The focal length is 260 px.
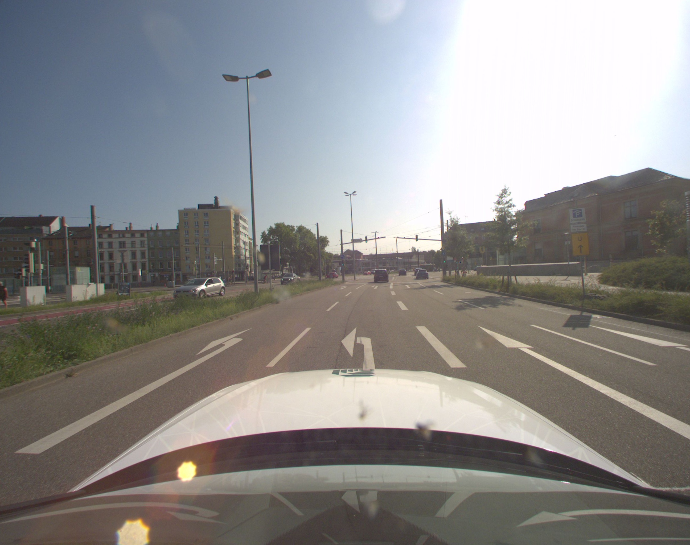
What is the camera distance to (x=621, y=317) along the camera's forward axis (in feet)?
24.7

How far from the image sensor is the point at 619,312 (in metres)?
7.97

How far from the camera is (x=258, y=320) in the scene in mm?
8442

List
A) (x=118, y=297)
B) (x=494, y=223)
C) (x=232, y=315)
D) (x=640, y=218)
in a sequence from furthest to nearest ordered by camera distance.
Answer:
(x=640, y=218) > (x=118, y=297) > (x=494, y=223) > (x=232, y=315)

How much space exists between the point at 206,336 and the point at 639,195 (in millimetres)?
52051

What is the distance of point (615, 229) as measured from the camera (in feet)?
121

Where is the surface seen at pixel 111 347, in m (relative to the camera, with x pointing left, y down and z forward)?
(4.60, 1.46, 4.99)

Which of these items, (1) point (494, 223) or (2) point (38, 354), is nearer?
(2) point (38, 354)

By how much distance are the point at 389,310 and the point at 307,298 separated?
6634 mm

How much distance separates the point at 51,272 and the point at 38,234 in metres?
54.4

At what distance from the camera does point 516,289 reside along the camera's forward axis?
13.7 meters

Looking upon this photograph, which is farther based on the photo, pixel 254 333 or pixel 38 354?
pixel 254 333

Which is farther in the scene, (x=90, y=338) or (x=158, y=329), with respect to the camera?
(x=158, y=329)

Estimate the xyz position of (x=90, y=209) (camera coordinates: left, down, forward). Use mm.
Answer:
(19484, -4575, 19407)

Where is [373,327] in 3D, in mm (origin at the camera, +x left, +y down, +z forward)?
(-630, 1519, 6969)

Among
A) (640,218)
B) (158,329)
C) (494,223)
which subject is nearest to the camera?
(158,329)

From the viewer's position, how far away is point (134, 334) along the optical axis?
5.49 m

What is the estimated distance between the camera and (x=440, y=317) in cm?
838

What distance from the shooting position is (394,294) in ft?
54.1

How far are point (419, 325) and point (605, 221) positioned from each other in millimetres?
47833

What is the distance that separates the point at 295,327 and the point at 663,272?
16970 millimetres

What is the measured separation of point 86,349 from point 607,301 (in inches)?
543

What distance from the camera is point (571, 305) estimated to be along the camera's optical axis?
9558 millimetres
